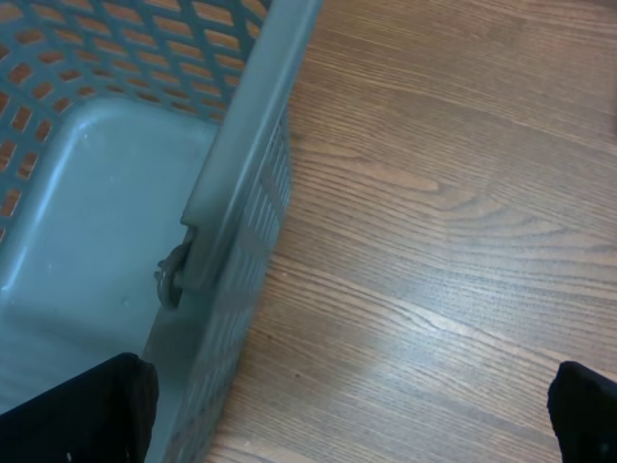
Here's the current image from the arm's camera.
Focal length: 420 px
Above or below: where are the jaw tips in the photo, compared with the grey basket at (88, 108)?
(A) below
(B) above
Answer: A
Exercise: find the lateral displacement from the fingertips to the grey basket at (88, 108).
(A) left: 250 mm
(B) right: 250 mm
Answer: A
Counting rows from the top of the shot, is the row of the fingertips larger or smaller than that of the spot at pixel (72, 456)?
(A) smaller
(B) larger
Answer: A
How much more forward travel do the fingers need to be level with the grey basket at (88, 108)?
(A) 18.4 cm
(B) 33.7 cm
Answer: B
